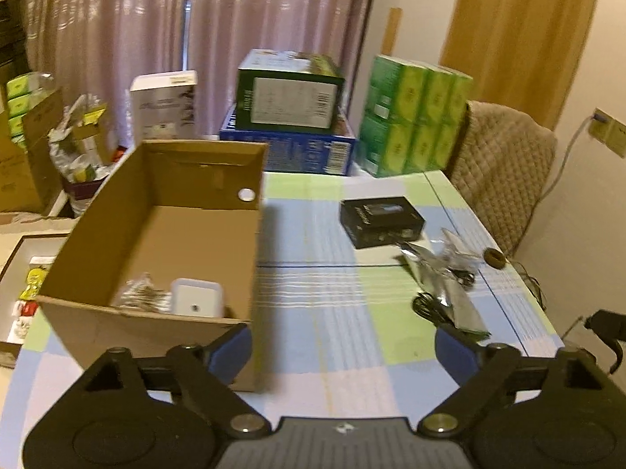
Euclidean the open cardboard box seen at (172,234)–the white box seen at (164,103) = 271 millimeters
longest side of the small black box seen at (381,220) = 143 millimeters
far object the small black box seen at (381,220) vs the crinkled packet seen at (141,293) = the small black box
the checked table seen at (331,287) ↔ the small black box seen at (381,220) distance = 143 millimeters
